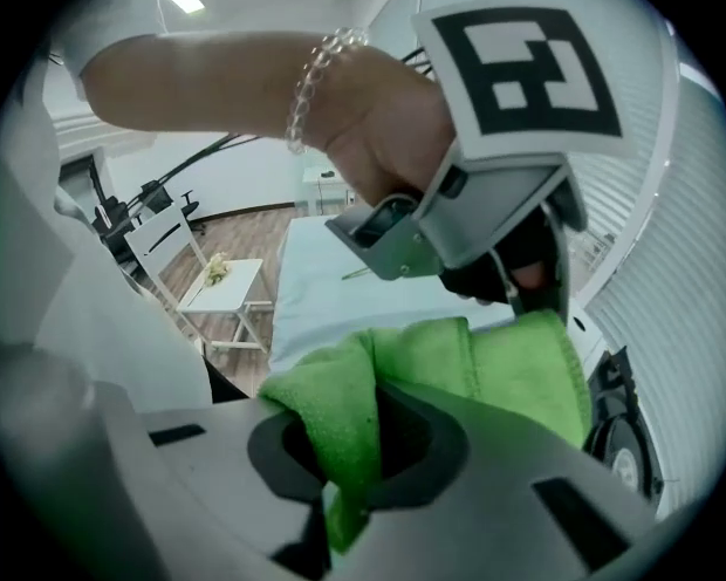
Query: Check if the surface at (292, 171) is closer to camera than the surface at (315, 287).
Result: no
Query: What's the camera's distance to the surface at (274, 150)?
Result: approx. 2.06 metres
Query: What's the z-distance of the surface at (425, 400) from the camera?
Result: approx. 0.07 metres
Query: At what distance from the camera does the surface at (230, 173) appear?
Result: approx. 2.11 metres
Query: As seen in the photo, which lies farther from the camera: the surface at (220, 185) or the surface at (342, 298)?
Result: the surface at (220, 185)
